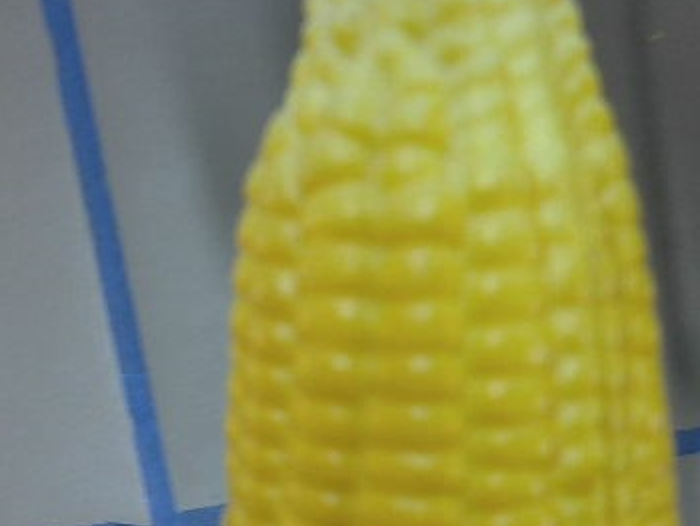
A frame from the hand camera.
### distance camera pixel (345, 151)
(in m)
0.095

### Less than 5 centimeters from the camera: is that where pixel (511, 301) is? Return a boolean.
false

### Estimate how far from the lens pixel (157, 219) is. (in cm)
32.9

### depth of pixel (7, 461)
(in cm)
34.3

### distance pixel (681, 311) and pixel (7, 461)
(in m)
0.255

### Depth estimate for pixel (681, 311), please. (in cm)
33.9

